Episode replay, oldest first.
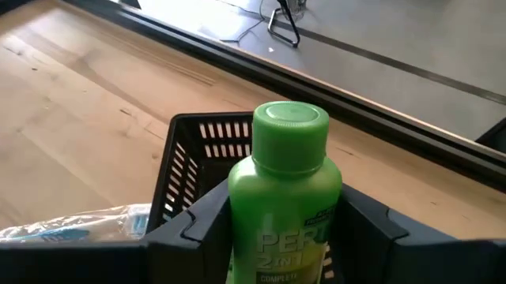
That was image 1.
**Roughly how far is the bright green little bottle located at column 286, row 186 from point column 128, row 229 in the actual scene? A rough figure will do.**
17 centimeters

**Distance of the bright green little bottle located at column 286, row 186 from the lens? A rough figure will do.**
8 centimeters

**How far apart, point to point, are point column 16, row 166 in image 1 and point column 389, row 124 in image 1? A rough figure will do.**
35 centimeters

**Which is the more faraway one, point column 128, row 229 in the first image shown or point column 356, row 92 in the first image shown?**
Point column 356, row 92 in the first image shown

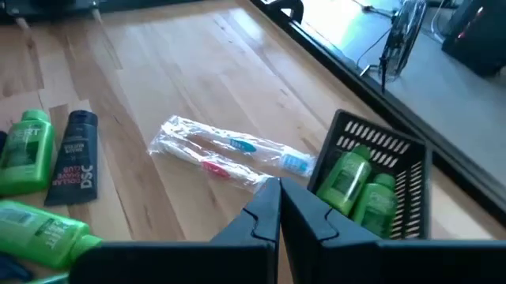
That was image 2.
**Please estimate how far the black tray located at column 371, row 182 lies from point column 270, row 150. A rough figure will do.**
12 centimeters

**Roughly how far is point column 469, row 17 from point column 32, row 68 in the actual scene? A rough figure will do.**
302 centimeters

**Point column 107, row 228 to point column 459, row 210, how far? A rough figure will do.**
39 centimeters

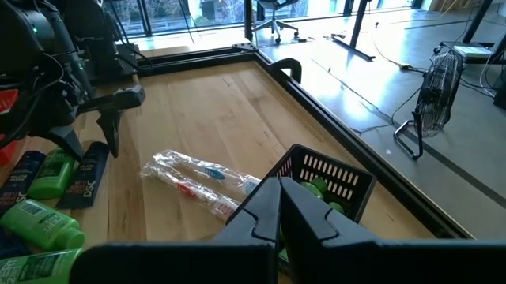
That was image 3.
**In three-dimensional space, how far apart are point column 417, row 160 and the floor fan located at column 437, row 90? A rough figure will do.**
45 centimeters

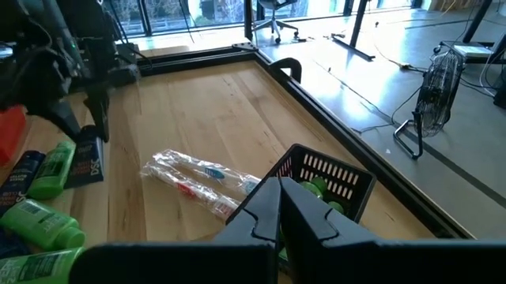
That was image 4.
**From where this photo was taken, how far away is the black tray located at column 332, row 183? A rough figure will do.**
34 centimeters

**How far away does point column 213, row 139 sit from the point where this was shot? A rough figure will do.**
44 centimeters

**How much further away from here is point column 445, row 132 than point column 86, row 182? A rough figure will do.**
157 centimeters

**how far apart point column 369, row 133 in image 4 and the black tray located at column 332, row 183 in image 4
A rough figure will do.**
168 centimeters

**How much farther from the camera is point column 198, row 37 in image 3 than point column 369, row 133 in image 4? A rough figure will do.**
133 centimeters

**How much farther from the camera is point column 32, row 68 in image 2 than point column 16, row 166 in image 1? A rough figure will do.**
12 centimeters

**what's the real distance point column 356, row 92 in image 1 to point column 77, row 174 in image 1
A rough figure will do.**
145 centimeters

